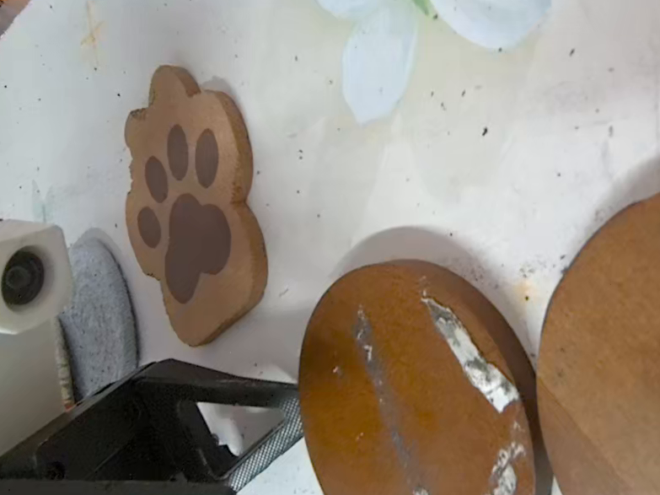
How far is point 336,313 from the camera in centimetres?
21.4

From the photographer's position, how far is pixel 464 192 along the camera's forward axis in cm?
17.7

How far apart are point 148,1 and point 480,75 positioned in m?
0.216

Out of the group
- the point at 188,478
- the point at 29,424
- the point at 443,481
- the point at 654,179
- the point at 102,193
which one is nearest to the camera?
the point at 654,179

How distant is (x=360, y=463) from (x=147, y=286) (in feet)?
0.637

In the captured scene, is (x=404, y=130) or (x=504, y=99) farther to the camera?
(x=404, y=130)

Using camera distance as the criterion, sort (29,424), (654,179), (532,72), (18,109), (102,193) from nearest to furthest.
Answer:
(654,179) < (532,72) < (29,424) < (102,193) < (18,109)

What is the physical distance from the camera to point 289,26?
0.238 meters

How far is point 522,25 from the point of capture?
15.4 cm

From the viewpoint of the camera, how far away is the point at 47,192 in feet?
1.531

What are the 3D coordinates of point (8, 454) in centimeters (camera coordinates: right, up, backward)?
(-10.9, -6.9, -24.3)

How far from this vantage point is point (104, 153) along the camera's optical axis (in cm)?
38.6

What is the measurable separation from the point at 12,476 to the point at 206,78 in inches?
6.53

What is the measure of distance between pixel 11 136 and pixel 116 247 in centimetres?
18.3

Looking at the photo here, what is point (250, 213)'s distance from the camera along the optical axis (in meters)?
0.272

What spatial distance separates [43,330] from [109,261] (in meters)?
0.134

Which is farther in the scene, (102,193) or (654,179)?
(102,193)

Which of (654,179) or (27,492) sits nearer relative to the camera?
(654,179)

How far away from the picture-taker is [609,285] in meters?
0.129

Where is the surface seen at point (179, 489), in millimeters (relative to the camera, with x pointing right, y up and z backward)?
(-43, -69, -193)

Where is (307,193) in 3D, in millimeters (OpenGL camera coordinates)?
(-6, 20, -241)

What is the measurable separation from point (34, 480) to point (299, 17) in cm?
17.2

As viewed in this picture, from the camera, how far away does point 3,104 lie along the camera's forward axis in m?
0.517
